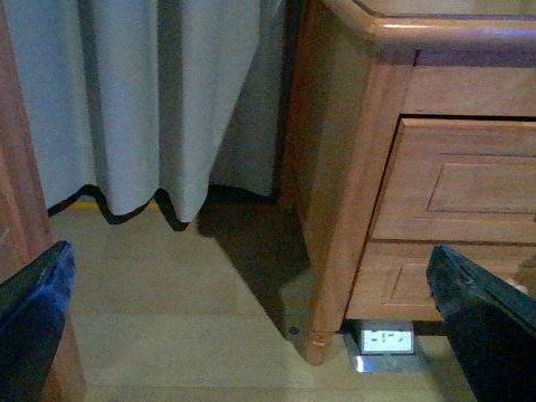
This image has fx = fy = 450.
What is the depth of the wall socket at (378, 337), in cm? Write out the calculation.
Actual size ≈ 8.2 cm
Edge pixels: (359, 337), (413, 337)
Size in pixels = 413 − 359 = 54 px
Depth = focal length × actual size ÷ size in pixels = 450 × 8.2 ÷ 54 = 68.3 cm
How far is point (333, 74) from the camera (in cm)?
52.3
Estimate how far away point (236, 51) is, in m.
0.770
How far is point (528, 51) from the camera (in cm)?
38.0
